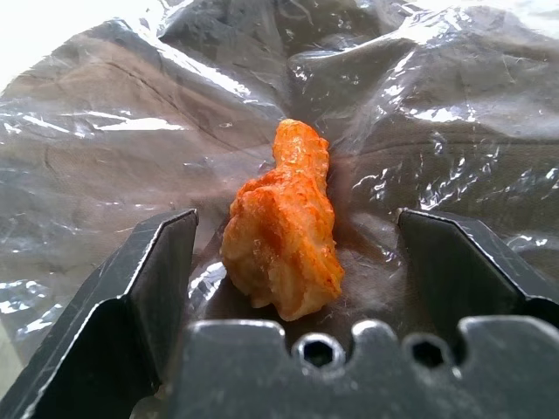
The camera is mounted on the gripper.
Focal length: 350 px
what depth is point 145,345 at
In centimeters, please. 6.3 cm
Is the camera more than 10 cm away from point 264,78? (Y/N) Y
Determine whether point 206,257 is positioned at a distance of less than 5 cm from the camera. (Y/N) N
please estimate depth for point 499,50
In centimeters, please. 12.7 cm
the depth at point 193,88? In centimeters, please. 16.0 cm
